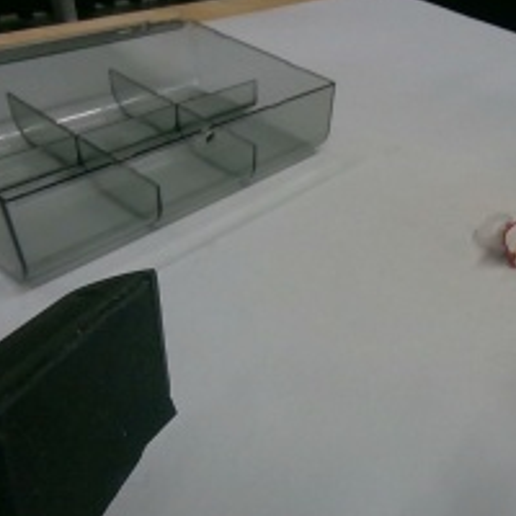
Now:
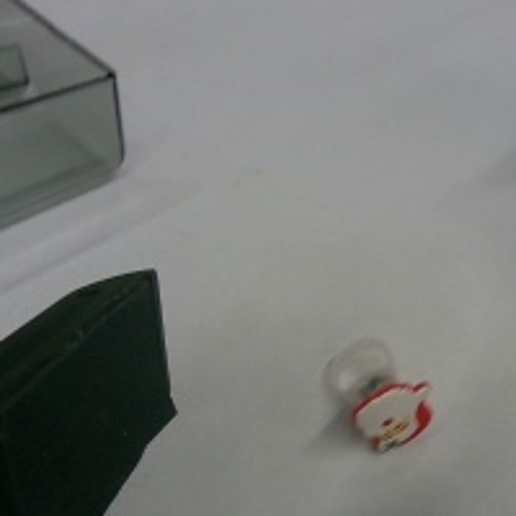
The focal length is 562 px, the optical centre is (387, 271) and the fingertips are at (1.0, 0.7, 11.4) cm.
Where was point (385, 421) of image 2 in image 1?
out of view
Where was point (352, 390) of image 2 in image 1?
[493, 236]
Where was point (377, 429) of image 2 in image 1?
[515, 247]
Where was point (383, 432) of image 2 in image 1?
out of view
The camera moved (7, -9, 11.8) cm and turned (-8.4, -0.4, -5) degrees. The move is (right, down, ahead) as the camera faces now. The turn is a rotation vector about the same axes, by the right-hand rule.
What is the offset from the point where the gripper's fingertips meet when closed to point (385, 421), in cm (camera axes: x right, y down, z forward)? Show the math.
Match in image 1: out of view, so can't triangulate
Estimated depth ≈ 15.5 cm
Right of the camera = (x - centre x) * depth / focal length = (385 - 387) * 15.5 / 562 = -0.1 cm
Down from the camera = (y - centre y) * depth / focal length = (421 - 271) * 15.5 / 562 = 4.1 cm
Offset = (right, down, depth) - fingertips = (-0.1, 4.1, 15.5) - (1.0, 0.7, 11.4) = (-1.1, 3.4, 4.1) cm
Would closing now pinch that exact spot? no
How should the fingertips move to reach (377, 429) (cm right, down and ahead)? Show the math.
Match in image 1: (515, 247)
Lens distortion: small
With the camera's turn undone = (515, 247) rotated by (8.4, 0.4, 5) degrees = (526, 175)
Disparity in y = 175 - 429 = -254 px
Pixels from centre = 175 - 271 = -96 px
Depth = (focal length * move down - pixels from centre * move ahead) / disparity = (562 * (-9) - (-96) * 11.8) / (-254) = (-5058 - (-1132.8)) / (-254) = -3925.2 / (-254) = 15.5 cm
Right of the camera = (x - centre x) * depth / focal length = (377 - 387) * 15.5 / 562 = -0.3 cm
Down from the camera = (y - centre y) * depth / focal length = (429 - 271) * 15.5 / 562 = 4.4 cm
Offset = (right, down, depth) - fingertips = (-0.3, 4.4, 15.5) - (1.0, 0.7, 11.4) = (-1.3, 3.7, 4.1) cm
Would closing now pinch that exact spot? no
